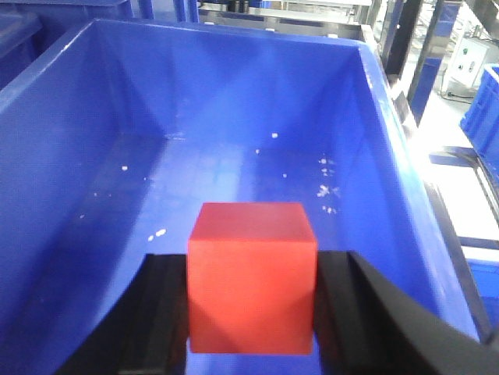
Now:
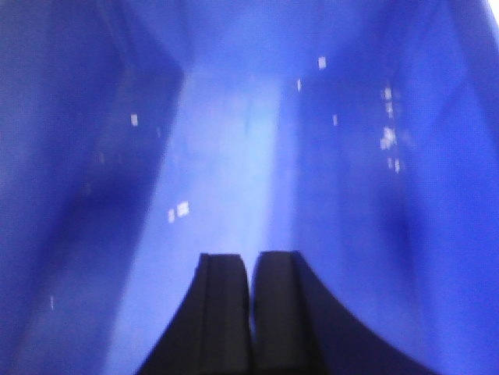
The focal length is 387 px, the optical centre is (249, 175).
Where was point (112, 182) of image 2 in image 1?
[103, 212]
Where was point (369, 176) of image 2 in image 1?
[308, 217]
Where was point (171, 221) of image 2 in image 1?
[149, 242]
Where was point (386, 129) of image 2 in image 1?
[322, 186]
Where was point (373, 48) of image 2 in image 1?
[311, 125]
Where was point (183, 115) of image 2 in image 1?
[165, 167]
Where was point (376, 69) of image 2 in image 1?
[315, 141]
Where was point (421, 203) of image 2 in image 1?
[344, 233]
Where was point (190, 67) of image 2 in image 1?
[173, 133]
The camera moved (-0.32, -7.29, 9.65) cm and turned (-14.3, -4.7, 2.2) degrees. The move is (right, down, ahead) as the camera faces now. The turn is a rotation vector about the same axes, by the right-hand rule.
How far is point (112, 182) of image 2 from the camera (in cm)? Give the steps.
Same point in image 1: (103, 212)
Lens distortion: small
Corrected for the turn = (103, 212) rotated by (14.3, 4.7, -2.2) degrees = (137, 120)
Parallax in y = 120 - 182 = -62 px
Pixels from centre = 120 - 175 = -55 px
Depth = (focal length × move down - pixels from centre × move ahead) / parallax = (387 × (-7.29) - (-55) × 9.65) / (-62) = (-2821.23 - (-530.75)) / (-62) = -2290.48 / (-62) = 36.9 cm
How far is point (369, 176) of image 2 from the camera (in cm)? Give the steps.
Same point in image 1: (308, 217)
Lens distortion: small
Corrected for the turn = (308, 217) rotated by (14.3, 4.7, -2.2) degrees = (341, 117)
Parallax in y = 117 - 176 = -59 px
Pixels from centre = 117 - 175 = -58 px
Depth = (focal length × move down - pixels from centre × move ahead) / parallax = (387 × (-7.29) - (-58) × 9.65) / (-59) = (-2821.23 - (-559.7)) / (-59) = -2261.53 / (-59) = 38.3 cm
